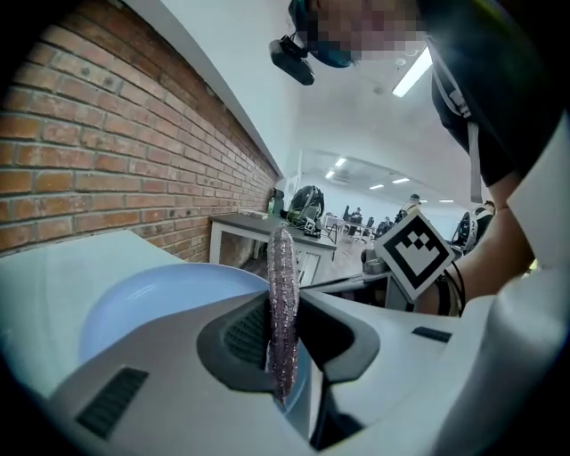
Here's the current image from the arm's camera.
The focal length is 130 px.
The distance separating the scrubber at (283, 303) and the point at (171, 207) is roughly 69 centimetres.
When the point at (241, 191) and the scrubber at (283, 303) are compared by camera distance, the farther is the point at (241, 191).
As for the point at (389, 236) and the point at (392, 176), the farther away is the point at (392, 176).
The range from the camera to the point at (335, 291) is 13 centimetres.
